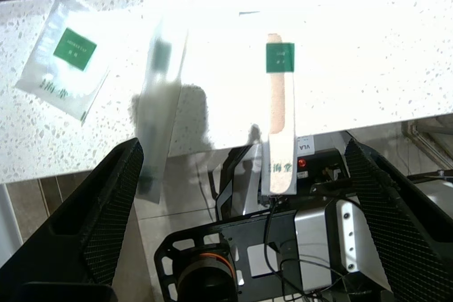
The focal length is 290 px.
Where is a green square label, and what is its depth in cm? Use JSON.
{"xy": [74, 49], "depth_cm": 26.6}
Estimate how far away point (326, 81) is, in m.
0.30
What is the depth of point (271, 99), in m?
0.30
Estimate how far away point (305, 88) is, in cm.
30.4
